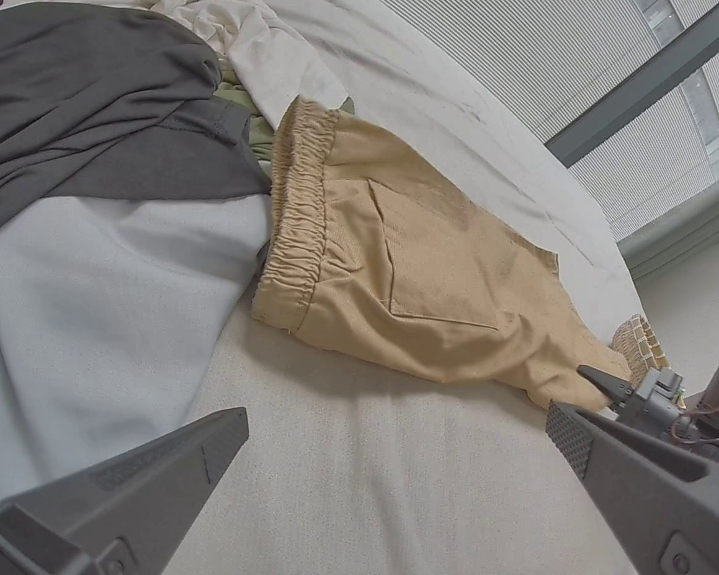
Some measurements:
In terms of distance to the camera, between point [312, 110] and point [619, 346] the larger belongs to point [619, 346].
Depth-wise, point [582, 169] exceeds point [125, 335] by 104.7 cm.
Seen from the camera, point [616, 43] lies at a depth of 78.6 cm.
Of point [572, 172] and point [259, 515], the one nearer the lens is point [259, 515].
